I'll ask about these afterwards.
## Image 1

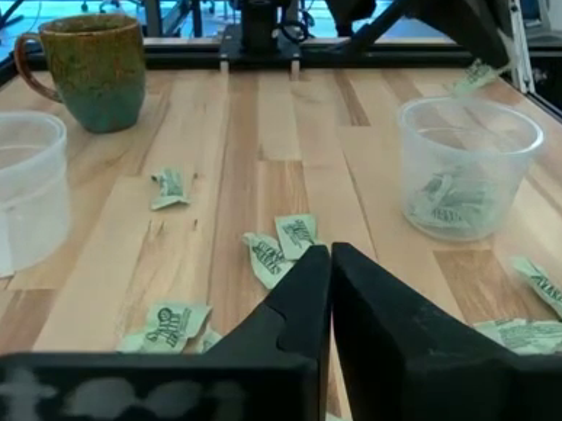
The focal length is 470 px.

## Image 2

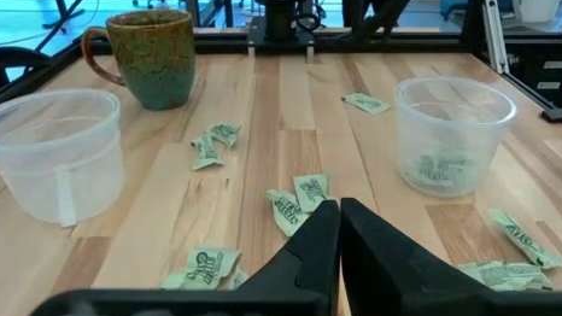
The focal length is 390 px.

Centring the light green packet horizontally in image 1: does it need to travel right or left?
right
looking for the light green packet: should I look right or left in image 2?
right
